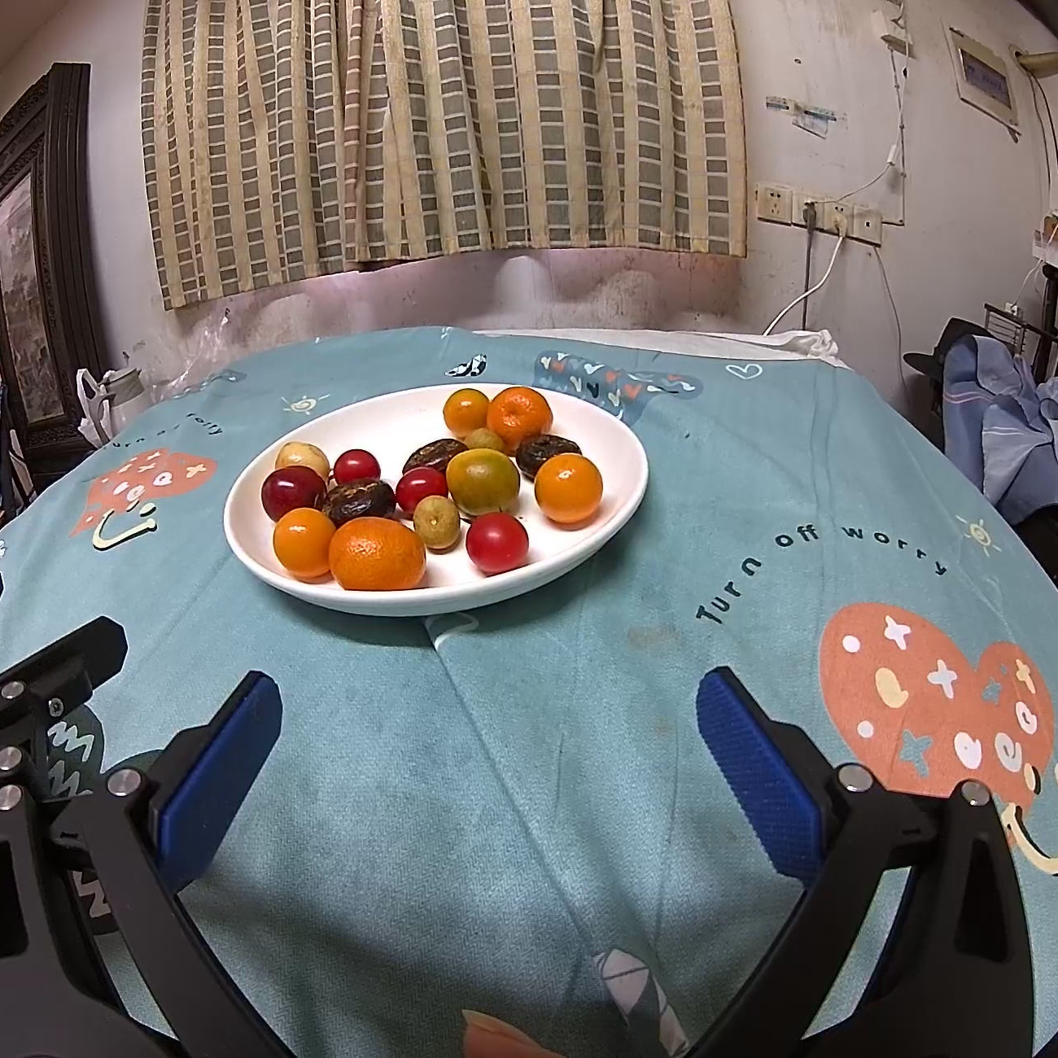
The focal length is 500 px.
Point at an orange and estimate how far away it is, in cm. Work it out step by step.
Position in the image: (374, 553)
Edges: (329, 554), (425, 554)
Size in the image = 425 - 329 = 96 px
Real size ≈ 4.4 cm
Depth = focal length · real size / size in the image = 500 · 4.4 / 96 = 22.9 cm
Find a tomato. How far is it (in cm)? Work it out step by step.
Position in the image: (496, 538)
Edges: (468, 552), (526, 533)
Size in the image = √((526 - 468)² + (552 - 533)²) = 61 px
Real size ≈ 2.9 cm
Depth = focal length · real size / size in the image = 500 · 2.9 / 61 = 23.8 cm
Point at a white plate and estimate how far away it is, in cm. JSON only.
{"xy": [392, 424], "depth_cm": 39.2}
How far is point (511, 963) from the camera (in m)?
0.106
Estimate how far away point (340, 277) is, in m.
1.085
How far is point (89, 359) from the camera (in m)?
1.130
